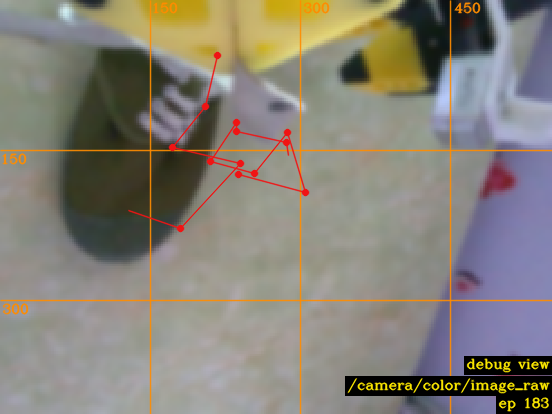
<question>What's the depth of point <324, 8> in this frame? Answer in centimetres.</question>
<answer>7.1 cm</answer>
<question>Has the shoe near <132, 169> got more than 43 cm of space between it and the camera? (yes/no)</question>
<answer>no</answer>
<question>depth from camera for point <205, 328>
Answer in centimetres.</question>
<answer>41.6 cm</answer>
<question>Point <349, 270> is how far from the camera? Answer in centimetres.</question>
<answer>52.1 cm</answer>
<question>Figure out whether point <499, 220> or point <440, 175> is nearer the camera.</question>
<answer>point <440, 175></answer>
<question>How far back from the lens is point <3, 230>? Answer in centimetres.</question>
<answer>28.1 cm</answer>
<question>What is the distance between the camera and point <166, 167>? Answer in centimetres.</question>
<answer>29.8 cm</answer>
